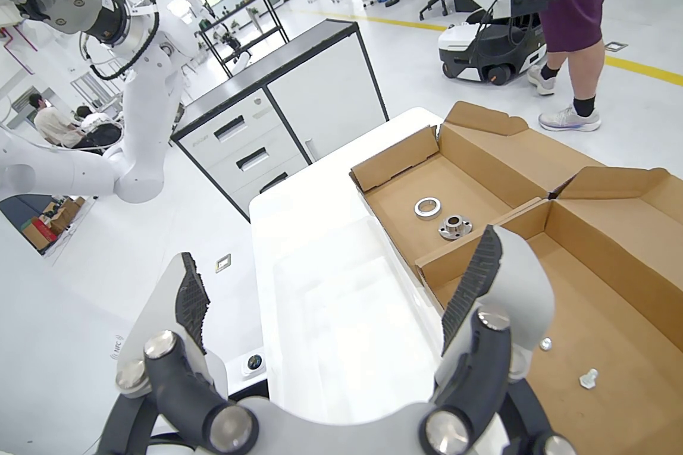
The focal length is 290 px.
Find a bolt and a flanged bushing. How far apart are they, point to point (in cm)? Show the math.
Bolt: pixel (589, 379), depth ≈ 30.0 cm
Flanged bushing: pixel (451, 228), depth ≈ 49.1 cm
Offset across the image ≈ 19.4 cm
Depth offset = 49.1 - 30.0 = 19.1 cm
Distance = sqrt(offset across the image^2 + depth offset^2) = sqrt(19.4^2 + 19.1^2) = 27.2 cm
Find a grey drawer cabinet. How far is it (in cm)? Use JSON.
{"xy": [286, 128], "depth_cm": 106.3}
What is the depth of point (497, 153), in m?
0.513
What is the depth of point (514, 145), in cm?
59.1
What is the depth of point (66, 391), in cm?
33.5
